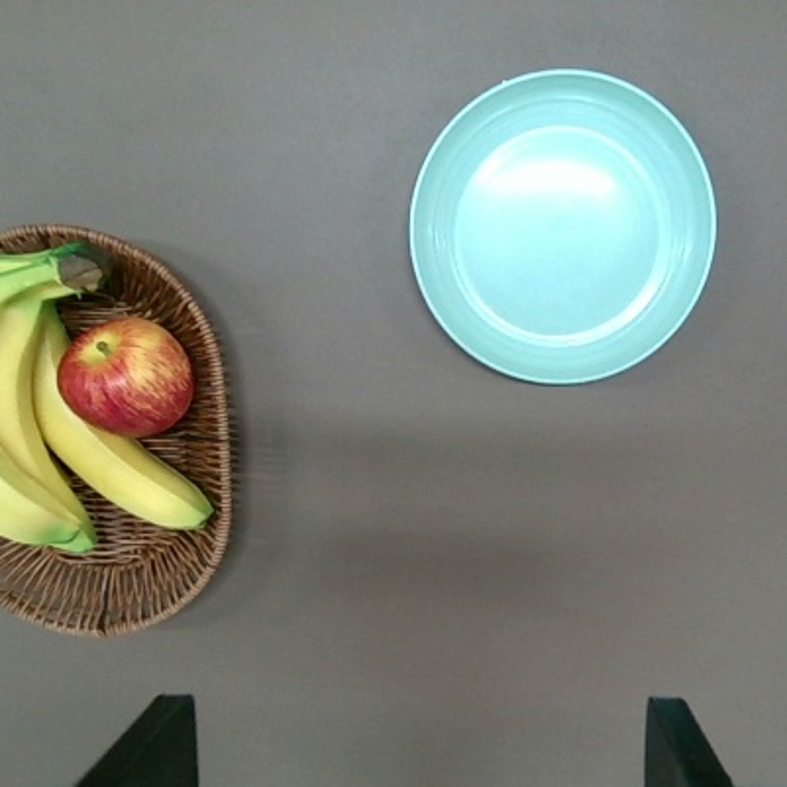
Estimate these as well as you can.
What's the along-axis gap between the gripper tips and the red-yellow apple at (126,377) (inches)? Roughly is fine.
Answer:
12 inches
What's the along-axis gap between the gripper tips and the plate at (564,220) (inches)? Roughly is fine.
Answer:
14 inches
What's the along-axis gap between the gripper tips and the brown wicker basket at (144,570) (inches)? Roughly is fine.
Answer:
15 inches
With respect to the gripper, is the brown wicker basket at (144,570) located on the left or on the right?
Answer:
left
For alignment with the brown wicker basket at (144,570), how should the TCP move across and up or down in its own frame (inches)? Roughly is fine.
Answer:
left 9 inches; down 3 inches
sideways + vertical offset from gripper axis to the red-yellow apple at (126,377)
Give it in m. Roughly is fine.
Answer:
left 0.20 metres; up 0.07 metres
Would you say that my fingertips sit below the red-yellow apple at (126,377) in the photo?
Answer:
yes
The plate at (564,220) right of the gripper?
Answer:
yes
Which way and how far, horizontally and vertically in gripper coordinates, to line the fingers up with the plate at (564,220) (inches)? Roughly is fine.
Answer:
right 3 inches; up 7 inches
